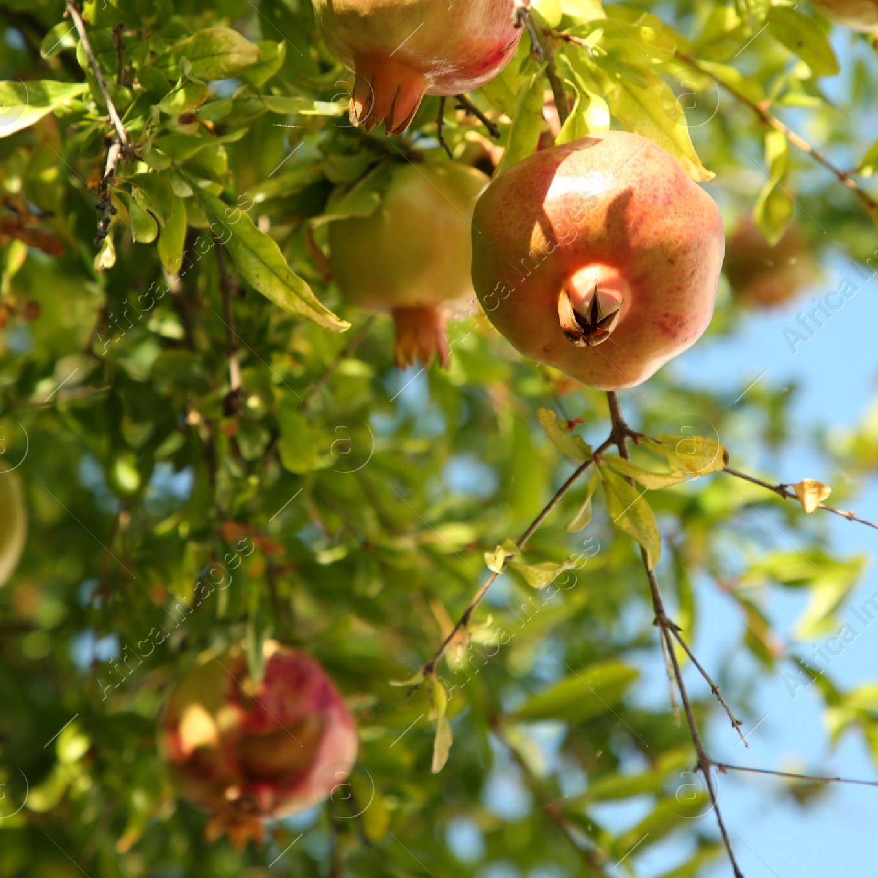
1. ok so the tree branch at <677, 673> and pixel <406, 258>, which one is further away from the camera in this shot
Pixel <406, 258>
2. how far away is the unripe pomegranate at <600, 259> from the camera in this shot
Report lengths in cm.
55.4 centimetres
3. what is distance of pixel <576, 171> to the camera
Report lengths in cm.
55.7 centimetres
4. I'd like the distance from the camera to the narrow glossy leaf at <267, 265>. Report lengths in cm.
59.6 centimetres
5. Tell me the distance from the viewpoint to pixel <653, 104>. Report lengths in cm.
62.8 centimetres
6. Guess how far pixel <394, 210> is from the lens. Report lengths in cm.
67.9 centimetres
